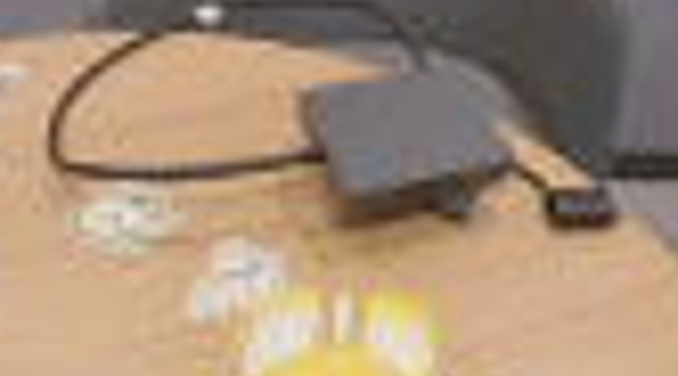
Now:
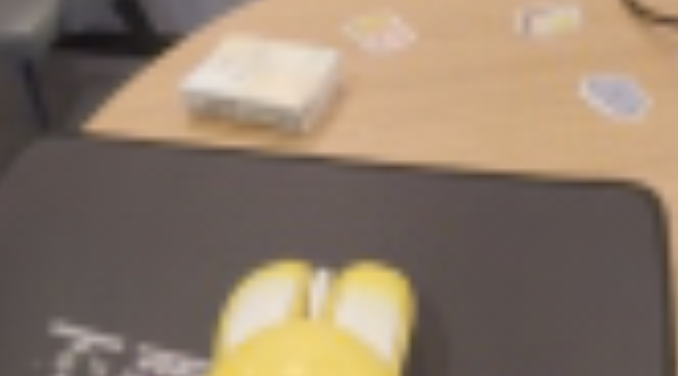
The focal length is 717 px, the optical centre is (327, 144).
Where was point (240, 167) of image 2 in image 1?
out of view
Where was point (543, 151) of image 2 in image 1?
out of view
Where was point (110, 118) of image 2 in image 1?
out of view
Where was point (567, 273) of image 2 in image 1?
out of view
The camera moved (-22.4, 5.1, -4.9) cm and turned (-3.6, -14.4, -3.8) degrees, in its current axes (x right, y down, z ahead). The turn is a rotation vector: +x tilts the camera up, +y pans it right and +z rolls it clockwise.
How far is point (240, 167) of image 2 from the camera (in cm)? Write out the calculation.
In image 1: out of view, so can't triangulate
Estimated depth ≈ 30.9 cm
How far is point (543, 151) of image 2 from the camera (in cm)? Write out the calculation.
In image 1: out of view, so can't triangulate
Estimated depth ≈ 30.4 cm
